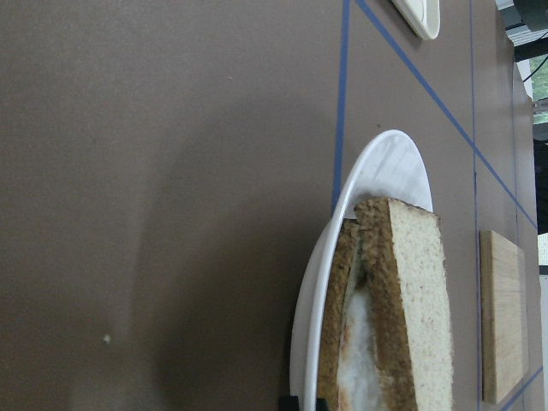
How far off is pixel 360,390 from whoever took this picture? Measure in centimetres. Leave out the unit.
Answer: 18.9
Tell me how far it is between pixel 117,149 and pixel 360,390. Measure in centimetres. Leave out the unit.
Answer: 15.2
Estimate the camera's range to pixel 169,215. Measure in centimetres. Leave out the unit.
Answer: 16.1
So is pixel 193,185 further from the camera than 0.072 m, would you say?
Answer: Yes
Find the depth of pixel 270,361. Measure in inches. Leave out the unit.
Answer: 7.9
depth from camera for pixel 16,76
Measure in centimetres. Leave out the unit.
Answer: 12.0
